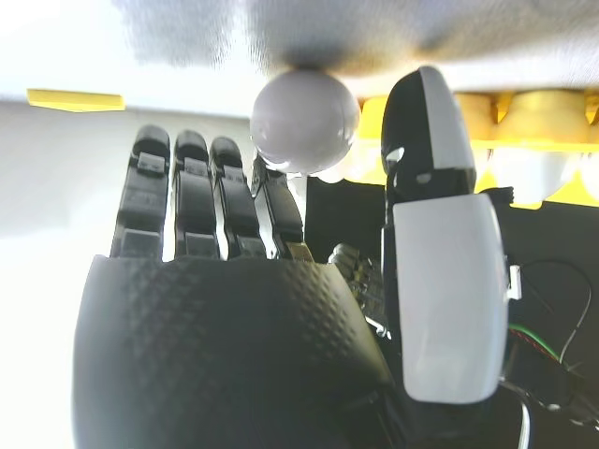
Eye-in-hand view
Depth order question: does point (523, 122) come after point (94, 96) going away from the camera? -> No.
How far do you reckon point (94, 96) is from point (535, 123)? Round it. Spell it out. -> Twenty-five centimetres.
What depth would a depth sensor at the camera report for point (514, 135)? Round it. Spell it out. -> Thirteen centimetres.
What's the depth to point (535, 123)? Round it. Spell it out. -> Twelve centimetres.
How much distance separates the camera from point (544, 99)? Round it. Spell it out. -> Twelve centimetres.
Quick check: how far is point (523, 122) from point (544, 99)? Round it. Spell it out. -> One centimetre.
